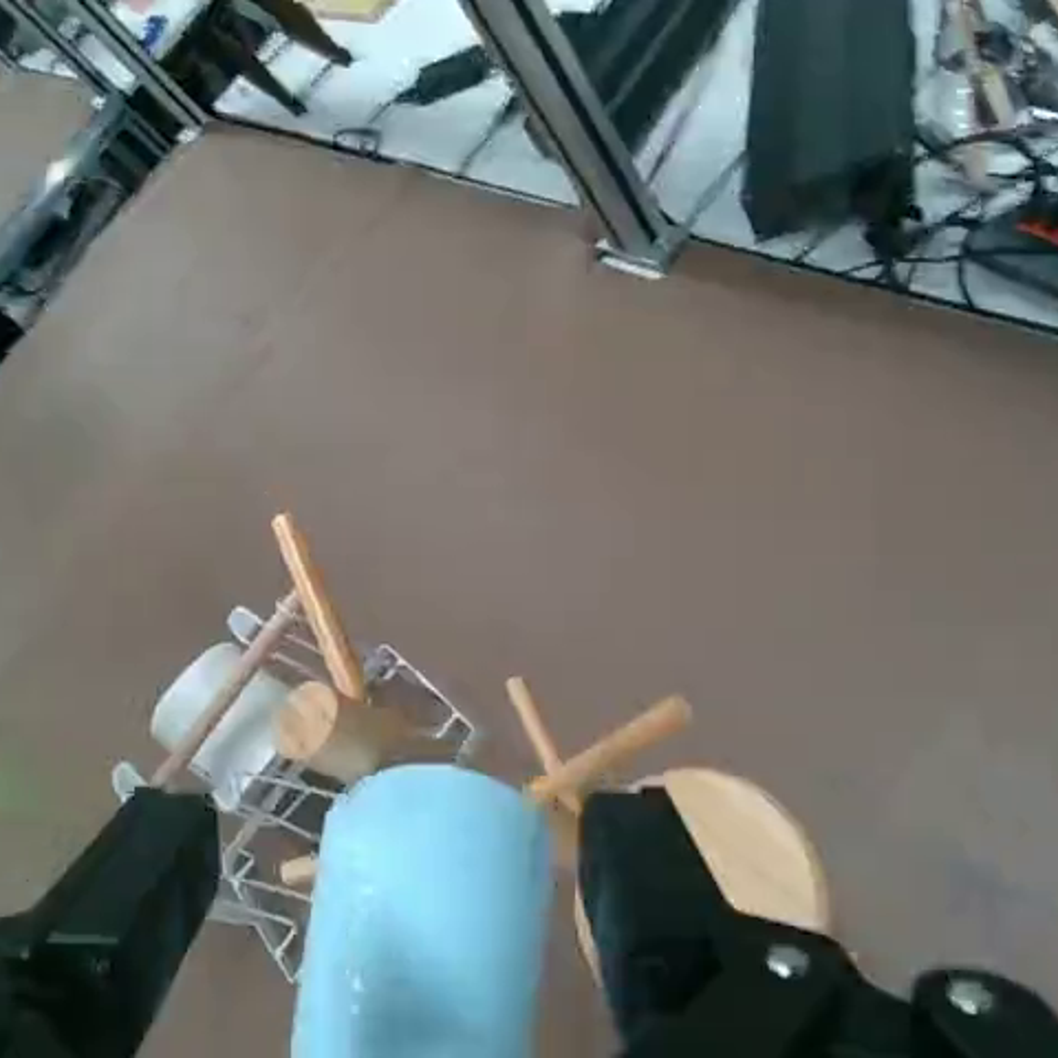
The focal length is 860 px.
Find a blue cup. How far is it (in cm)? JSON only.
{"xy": [426, 915], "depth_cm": 21.9}
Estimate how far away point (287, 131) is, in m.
1.367
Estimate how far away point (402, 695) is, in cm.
69.6
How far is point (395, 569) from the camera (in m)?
0.765
